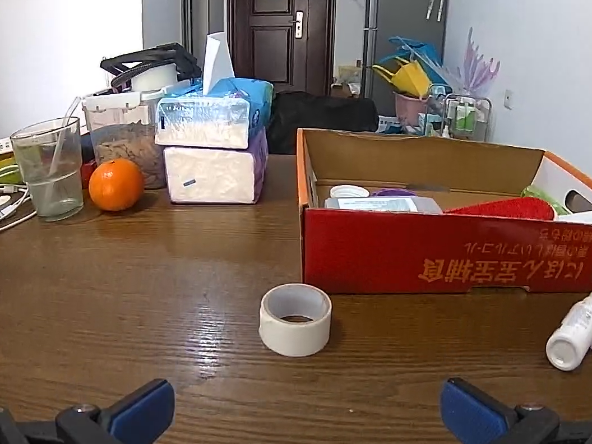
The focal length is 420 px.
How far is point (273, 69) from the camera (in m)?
4.243
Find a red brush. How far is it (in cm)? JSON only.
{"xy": [527, 207], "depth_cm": 32.5}
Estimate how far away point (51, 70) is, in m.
2.228
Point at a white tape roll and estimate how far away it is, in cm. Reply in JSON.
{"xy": [293, 339], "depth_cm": 25.1}
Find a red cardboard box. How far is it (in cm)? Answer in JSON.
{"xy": [349, 250], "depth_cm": 29.0}
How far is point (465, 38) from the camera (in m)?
2.101
